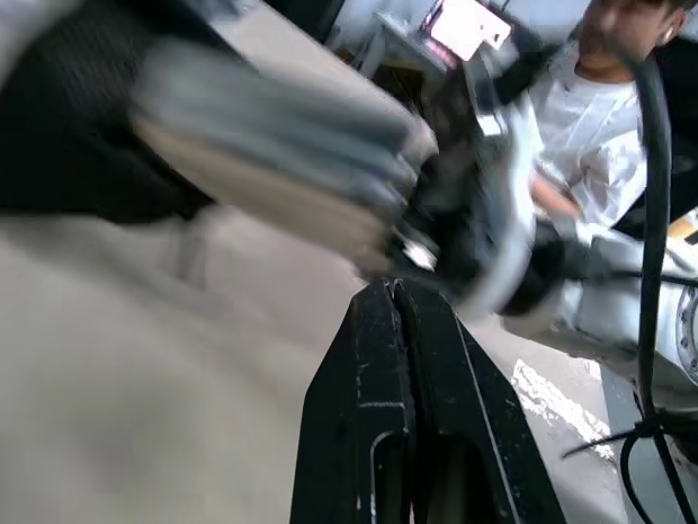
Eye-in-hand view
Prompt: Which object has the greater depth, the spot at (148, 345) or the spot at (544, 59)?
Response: spot at (148, 345)

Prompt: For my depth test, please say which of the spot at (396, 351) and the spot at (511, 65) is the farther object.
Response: spot at (511, 65)

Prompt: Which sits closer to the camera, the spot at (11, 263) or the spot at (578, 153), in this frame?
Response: spot at (11, 263)

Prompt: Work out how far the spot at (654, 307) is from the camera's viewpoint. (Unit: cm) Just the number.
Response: 17.4

